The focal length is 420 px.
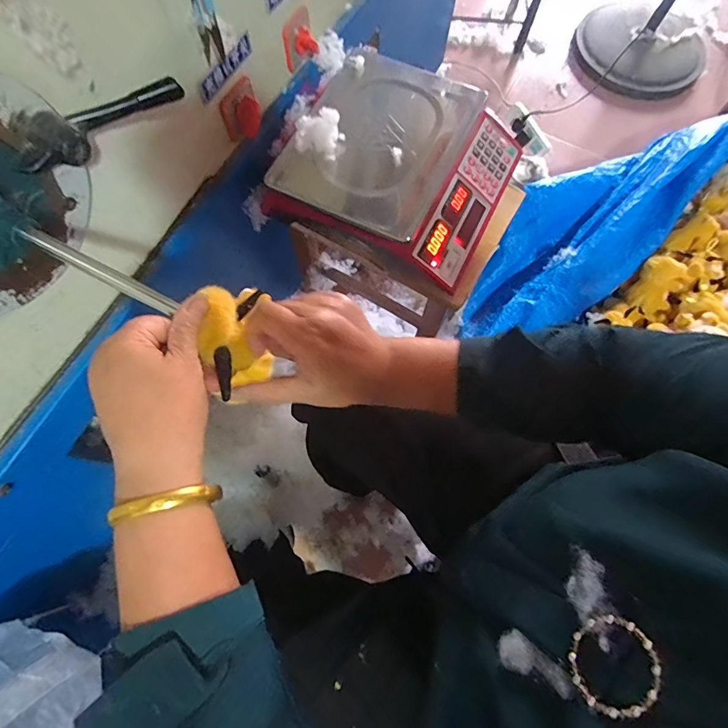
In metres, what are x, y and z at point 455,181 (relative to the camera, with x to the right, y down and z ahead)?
(0.136, -0.272, 0.632)

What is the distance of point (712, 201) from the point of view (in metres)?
1.122

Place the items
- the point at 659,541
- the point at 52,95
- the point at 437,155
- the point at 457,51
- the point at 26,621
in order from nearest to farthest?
the point at 659,541
the point at 52,95
the point at 26,621
the point at 437,155
the point at 457,51

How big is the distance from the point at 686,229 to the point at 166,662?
1.371 m

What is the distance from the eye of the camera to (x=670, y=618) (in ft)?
0.564

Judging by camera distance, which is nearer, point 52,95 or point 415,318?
point 52,95

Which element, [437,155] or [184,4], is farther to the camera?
[437,155]

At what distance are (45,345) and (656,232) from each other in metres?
1.285

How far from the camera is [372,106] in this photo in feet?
2.157

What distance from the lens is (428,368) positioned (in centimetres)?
33.8

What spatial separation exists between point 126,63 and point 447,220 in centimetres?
41.8

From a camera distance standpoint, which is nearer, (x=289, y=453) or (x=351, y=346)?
(x=351, y=346)

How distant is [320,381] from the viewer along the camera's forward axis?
313 mm

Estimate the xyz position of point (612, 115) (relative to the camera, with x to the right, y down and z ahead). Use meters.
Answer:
(0.799, -0.799, 1.364)

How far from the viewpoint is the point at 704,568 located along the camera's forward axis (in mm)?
170

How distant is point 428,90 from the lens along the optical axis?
636 millimetres

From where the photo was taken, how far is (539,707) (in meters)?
0.191

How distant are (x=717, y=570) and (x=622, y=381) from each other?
0.177 m

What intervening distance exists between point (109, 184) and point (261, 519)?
1.824 feet

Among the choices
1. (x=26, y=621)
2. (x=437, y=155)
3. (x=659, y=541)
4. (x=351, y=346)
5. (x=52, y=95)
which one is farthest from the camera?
(x=437, y=155)

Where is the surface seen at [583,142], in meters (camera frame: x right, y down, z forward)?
(0.711, -0.719, 1.377)

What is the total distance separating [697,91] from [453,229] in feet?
4.621

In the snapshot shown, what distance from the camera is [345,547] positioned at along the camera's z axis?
0.930 m
